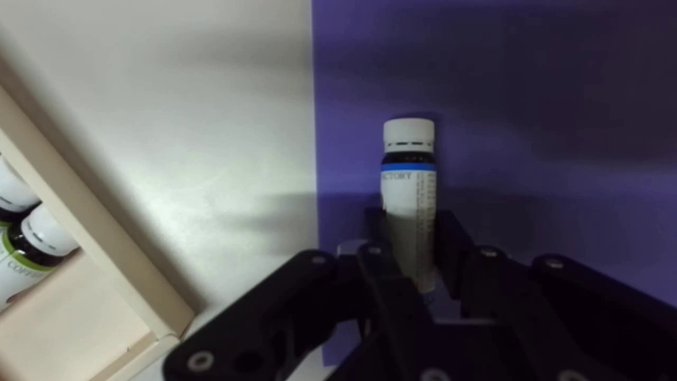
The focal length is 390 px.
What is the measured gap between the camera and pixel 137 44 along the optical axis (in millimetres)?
173

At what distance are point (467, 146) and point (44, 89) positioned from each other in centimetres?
19.7

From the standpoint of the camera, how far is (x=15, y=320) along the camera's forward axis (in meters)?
0.18

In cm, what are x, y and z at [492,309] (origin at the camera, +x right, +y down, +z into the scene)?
(4.0, 3.0, 10.1)

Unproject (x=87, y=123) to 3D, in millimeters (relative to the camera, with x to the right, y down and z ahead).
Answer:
(-113, -31, 174)

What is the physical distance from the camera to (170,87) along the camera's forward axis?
0.18 meters

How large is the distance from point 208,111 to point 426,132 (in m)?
0.10

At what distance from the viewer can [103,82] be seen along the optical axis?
0.568ft

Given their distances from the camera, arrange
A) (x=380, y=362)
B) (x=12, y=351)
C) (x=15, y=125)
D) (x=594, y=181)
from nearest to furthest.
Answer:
(x=380, y=362)
(x=15, y=125)
(x=12, y=351)
(x=594, y=181)

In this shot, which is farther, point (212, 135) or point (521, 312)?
point (212, 135)

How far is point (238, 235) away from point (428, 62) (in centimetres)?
12.5

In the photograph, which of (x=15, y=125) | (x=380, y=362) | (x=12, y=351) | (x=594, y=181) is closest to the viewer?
(x=380, y=362)

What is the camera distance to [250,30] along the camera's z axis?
17.8 cm

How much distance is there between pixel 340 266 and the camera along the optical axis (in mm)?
126

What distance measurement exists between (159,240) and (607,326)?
0.18 m

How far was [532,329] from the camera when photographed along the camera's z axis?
8.5 centimetres

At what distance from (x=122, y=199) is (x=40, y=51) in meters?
0.07

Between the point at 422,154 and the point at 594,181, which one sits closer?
the point at 422,154

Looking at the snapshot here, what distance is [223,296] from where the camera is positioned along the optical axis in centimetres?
19.0

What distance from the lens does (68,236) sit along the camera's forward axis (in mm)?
155

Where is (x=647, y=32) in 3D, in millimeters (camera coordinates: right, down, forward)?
(158, -83, 200)

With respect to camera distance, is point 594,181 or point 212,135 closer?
point 212,135

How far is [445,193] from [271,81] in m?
0.10
